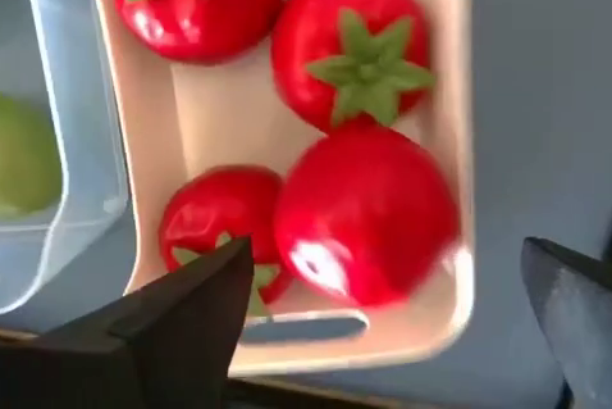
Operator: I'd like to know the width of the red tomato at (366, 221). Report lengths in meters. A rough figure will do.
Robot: 0.06
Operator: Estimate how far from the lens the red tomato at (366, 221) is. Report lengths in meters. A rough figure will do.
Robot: 0.14
